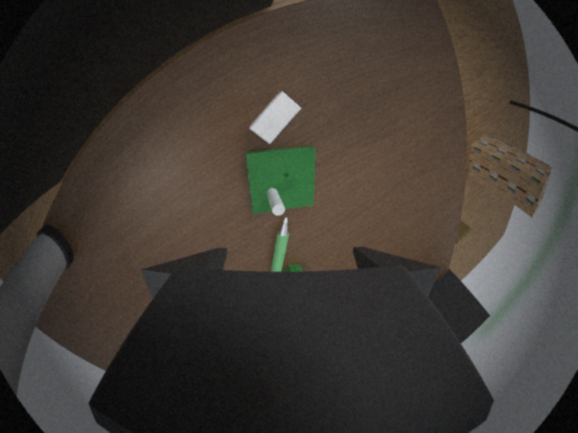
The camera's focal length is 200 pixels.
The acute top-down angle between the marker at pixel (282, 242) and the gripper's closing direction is 79 deg.
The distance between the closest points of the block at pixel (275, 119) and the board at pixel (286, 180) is 1 centimetre.
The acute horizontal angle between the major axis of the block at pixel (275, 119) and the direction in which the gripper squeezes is 48 deg.
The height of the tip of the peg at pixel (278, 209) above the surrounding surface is 4 centimetres.
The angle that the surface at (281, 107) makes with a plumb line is 90 deg.
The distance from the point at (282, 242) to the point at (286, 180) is 9 centimetres.
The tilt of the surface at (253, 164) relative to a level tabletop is 0 deg.
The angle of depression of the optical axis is 55 deg.
